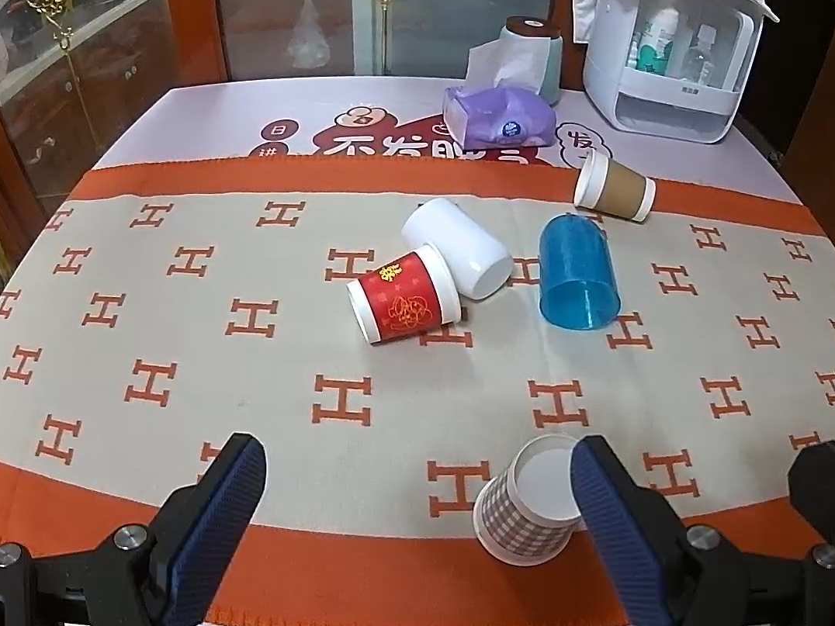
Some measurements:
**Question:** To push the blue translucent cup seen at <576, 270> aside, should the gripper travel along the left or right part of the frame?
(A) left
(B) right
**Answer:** B

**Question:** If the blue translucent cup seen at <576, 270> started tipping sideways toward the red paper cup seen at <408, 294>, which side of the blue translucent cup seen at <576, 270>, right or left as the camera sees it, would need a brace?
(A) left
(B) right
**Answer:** A

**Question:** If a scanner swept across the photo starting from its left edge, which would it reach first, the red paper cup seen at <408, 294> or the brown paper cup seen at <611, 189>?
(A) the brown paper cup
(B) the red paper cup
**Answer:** B

